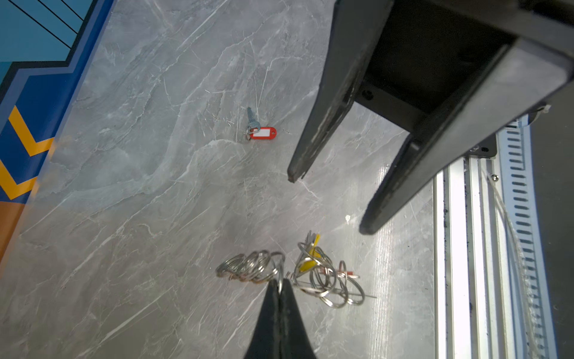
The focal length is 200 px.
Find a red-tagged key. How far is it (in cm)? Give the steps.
Pixel: (268, 132)
Edges: (253, 133), (276, 133)
Apparent size = 276 − 253 = 23 px
True size ≈ 4.1 cm
Depth = focal length × true size ÷ apparent size = 200 × 4.1 ÷ 23 = 35.7 cm
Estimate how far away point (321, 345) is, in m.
0.276
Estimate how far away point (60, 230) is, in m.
0.363
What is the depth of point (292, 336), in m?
0.062
